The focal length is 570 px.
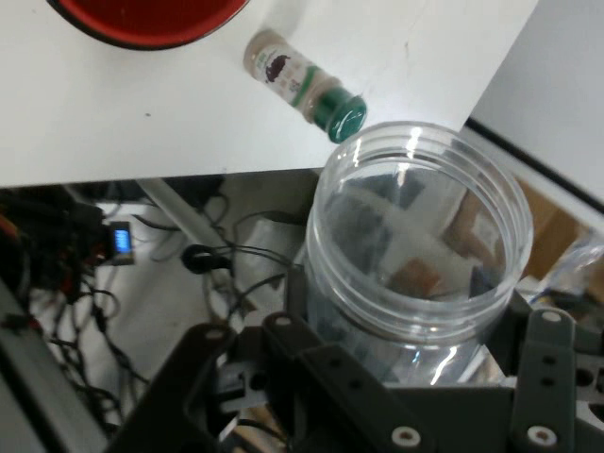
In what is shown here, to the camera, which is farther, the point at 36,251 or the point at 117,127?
the point at 36,251

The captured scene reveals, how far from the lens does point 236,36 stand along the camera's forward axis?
424mm

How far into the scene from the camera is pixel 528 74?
1085mm

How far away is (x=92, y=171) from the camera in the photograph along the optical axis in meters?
0.405

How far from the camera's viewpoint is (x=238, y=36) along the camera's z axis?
0.425 meters

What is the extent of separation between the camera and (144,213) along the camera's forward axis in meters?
1.272

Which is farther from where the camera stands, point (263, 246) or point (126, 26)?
point (263, 246)

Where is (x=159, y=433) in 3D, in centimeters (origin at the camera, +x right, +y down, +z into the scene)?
(-2.6, 3.8, 10.4)

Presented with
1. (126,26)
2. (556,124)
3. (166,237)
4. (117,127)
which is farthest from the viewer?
(166,237)

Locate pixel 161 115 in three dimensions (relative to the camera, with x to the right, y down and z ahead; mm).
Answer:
(-103, -81, 419)

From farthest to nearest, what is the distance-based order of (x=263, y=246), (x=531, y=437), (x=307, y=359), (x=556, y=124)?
(x=263, y=246) > (x=556, y=124) > (x=307, y=359) > (x=531, y=437)

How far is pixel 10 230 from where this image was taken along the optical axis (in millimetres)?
663

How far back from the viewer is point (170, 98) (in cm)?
41.5

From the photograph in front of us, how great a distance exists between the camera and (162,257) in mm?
1420

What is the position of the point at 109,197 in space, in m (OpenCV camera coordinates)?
(-0.368, -0.054, 1.097)

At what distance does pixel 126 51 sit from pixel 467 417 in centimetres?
32.9

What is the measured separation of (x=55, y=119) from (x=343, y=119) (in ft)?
0.615

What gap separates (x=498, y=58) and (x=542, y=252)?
2.041 ft

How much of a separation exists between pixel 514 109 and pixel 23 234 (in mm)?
890

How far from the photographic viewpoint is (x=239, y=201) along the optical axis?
147.0 cm

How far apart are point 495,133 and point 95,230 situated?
634 mm

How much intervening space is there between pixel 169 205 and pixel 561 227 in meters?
0.818

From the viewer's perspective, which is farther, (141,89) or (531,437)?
(141,89)
